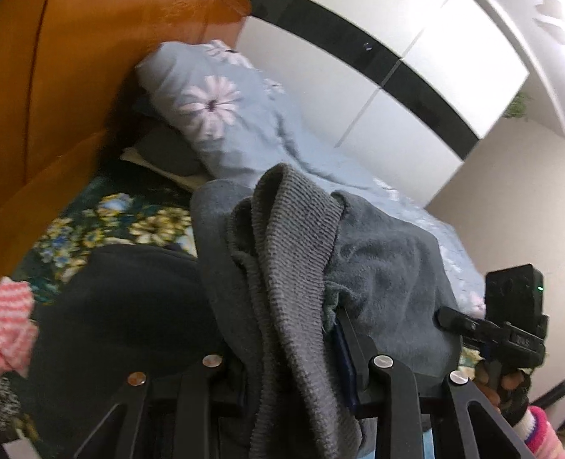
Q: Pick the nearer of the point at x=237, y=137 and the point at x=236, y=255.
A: The point at x=236, y=255
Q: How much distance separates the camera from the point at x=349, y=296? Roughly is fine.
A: Approx. 11 cm
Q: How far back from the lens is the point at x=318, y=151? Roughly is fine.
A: Approx. 105 cm
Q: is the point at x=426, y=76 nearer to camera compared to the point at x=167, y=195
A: No
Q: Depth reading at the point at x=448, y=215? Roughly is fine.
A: Approx. 298 cm
